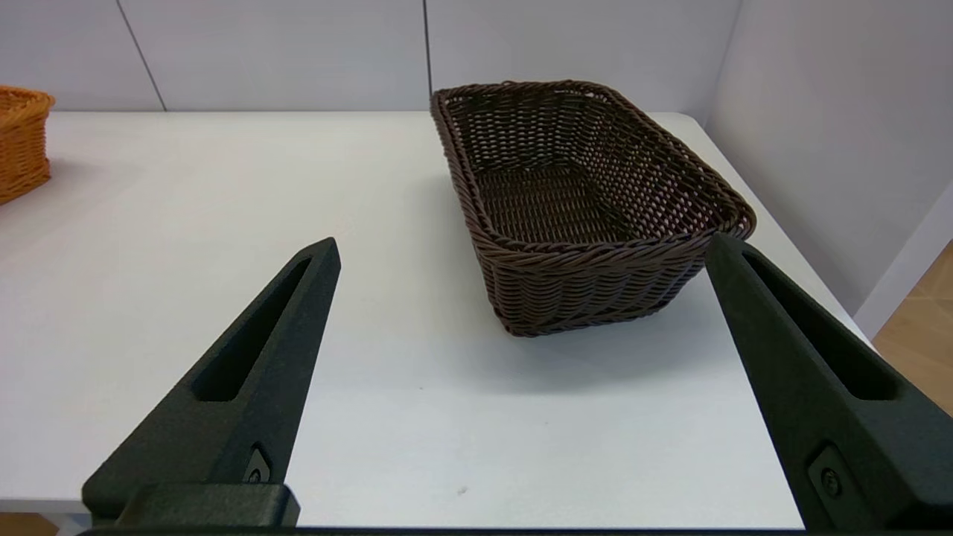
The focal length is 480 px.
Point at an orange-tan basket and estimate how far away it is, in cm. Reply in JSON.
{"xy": [23, 142], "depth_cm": 50.6}
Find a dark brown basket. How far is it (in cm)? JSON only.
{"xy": [581, 202], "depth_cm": 47.8}
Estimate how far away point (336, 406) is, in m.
0.30
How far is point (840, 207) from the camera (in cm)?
42.9
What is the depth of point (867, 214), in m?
0.40
